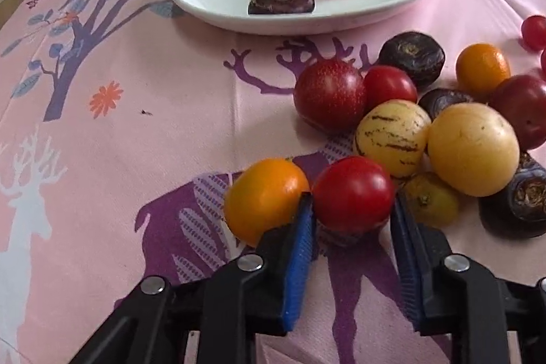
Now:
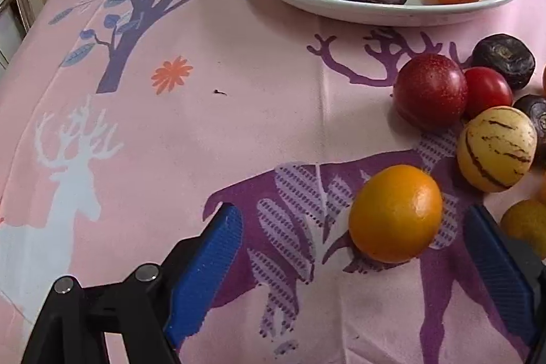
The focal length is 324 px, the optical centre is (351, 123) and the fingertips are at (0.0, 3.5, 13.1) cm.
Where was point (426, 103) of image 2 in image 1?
[320, 107]
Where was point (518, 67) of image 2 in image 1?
[424, 62]
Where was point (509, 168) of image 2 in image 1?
[395, 159]
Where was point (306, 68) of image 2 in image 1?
[222, 83]
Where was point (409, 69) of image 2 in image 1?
[304, 76]
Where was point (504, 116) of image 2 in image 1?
[387, 109]
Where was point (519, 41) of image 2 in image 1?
[427, 37]
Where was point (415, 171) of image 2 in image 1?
[287, 165]
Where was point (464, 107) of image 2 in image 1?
[362, 106]
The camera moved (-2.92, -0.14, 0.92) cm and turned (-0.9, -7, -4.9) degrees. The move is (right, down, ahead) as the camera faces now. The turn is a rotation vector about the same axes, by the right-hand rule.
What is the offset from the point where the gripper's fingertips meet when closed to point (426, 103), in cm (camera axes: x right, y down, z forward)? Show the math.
Match in image 1: (320, 107)
Lens distortion: small
Corrected for the turn = (320, 107) rotated by (0.9, 7, 4.9) degrees = (361, 101)
Disparity in x = 361 - 426 = -65 px
Pixels from centre = 361 - 351 = 10 px
Depth = (focal length · move right - pixels from centre · move ahead) / disparity = (324 · (-2.92) - 10 · 0.92) / (-65) = (-946.08 - 9.2) / (-65) = -955.28 / (-65) = 14.7 cm
Right of the camera = (x - centre x) · depth / focal length = (426 - 351) · 14.7 / 324 = 3.4 cm
Down from the camera = (y - centre y) · depth / focal length = (103 - 123) · 14.7 / 324 = -0.9 cm
Offset = (right, down, depth) - fingertips = (3.4, -0.9, 14.7) - (0.0, 3.5, 13.1) = (3.4, -4.4, 1.6) cm
Between the fingers? no
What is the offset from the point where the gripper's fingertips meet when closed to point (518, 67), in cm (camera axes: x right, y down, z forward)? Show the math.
Match in image 1: (424, 62)
Lens distortion: too large to triangulate
Depth ≈ 17.1 cm
Right of the camera ≈ 9.8 cm
Down from the camera ≈ -3.3 cm
Offset = (right, down, depth) - fingertips = (9.8, -3.3, 17.1) - (0.0, 3.5, 13.1) = (9.8, -6.8, 4.0) cm
Between the fingers? no
